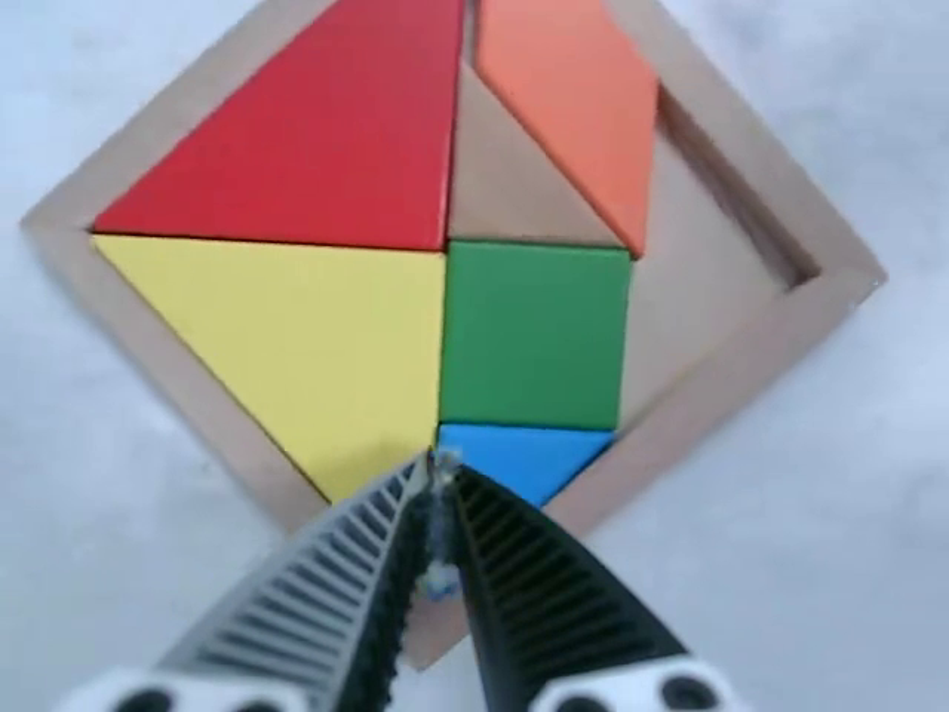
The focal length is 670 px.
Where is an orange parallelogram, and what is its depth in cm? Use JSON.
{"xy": [570, 88], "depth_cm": 11.8}
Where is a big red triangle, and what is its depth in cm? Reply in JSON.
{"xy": [328, 132], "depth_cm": 11.9}
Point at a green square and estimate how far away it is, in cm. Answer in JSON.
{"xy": [534, 333], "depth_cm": 11.9}
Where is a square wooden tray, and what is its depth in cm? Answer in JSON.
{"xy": [711, 390], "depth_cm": 12.5}
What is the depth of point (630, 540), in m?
0.132
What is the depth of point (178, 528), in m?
0.133
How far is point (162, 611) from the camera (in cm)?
13.5
